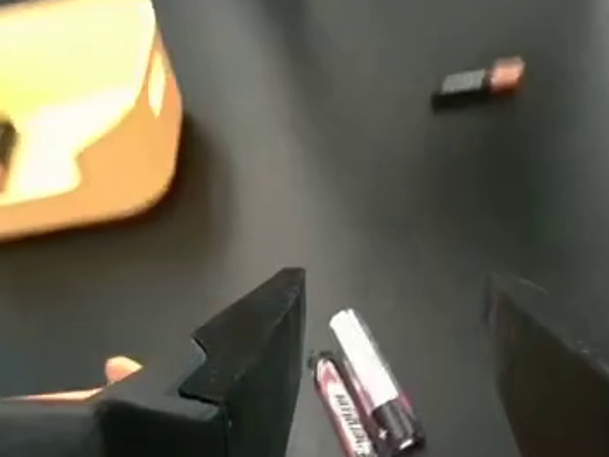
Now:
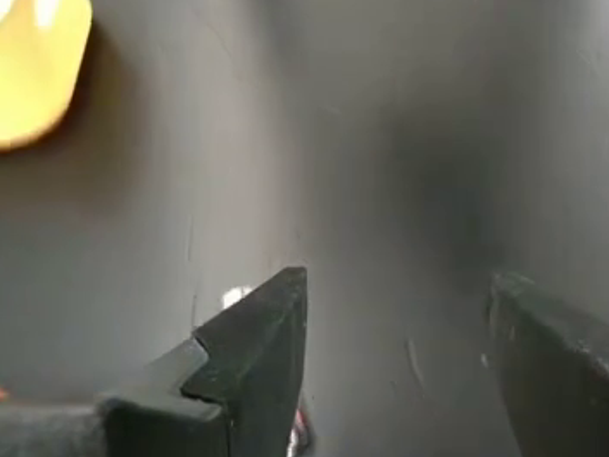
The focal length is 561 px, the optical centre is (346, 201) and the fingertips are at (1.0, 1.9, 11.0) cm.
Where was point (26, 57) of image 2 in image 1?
[146, 139]
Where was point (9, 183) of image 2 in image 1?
[127, 249]
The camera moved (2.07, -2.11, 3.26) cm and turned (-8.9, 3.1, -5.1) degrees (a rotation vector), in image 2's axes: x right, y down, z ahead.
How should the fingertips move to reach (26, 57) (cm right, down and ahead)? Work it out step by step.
In image 1: (146, 139)
Lens distortion: small
Without the rotation = (146, 139) rotated by (8.9, -3.1, 5.1) degrees = (114, 26)
Shift in x = 114 - 26 = 88 px
Pixels from centre = 114 - 346 = -232 px
Depth = (focal length × move right - pixels from centre × move ahead) / shift = (561 × 2.07 - (-232) × 3.26) / 88 = (1161.27 - (-756.32)) / 88 = 1917.59 / 88 = 21.8 cm
Right of the camera ≈ -12.6 cm
Down from the camera ≈ -5.7 cm
Offset = (right, down, depth) - fingertips = (-12.6, -5.7, 21.8) - (1.0, 1.9, 11.0) = (-13.6, -7.6, 10.8) cm
Would closing now pinch that exact spot? no
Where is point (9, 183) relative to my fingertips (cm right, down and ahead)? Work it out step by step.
In image 1: (127, 249)
Lens distortion: small
Without the rotation = (127, 249) rotated by (8.9, -3.1, 5.1) degrees = (91, 140)
Shift in x = 91 - 9 = 82 px
Pixels from centre = 91 - 346 = -255 px
Depth = (focal length × move right - pixels from centre × move ahead) / shift = (561 × 2.07 - (-255) × 3.26) / 82 = (1161.27 - (-831.3)) / 82 = 1992.57 / 82 = 24.3 cm
Right of the camera ≈ -14.8 cm
Down from the camera ≈ -0.8 cm
Offset = (right, down, depth) - fingertips = (-14.8, -0.8, 24.3) - (1.0, 1.9, 11.0) = (-15.8, -2.7, 13.3) cm
Would closing now pinch that exact spot? no
